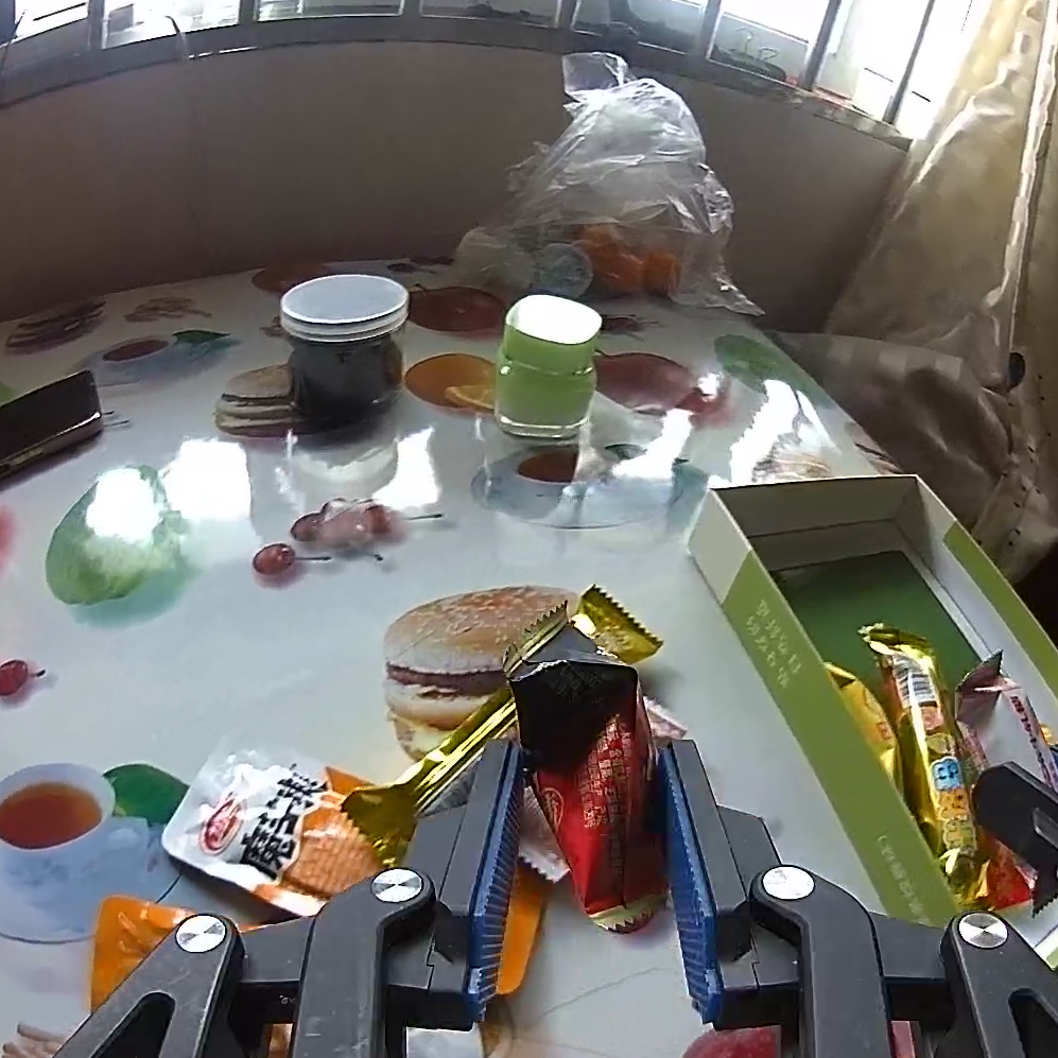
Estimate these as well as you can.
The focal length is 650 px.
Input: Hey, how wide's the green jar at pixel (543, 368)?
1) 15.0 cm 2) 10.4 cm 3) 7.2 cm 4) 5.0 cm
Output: 4)
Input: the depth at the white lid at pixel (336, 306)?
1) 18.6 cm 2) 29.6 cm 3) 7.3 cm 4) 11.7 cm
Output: 2)
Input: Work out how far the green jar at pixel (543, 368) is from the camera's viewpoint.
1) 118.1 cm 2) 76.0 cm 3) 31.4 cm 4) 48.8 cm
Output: 3)
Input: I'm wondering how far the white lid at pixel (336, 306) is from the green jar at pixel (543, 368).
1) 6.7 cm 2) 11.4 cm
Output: 2)
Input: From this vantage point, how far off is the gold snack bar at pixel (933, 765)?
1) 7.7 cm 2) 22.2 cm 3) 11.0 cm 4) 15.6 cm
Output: 2)
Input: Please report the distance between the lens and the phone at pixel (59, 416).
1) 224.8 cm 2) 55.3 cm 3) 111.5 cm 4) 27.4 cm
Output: 4)
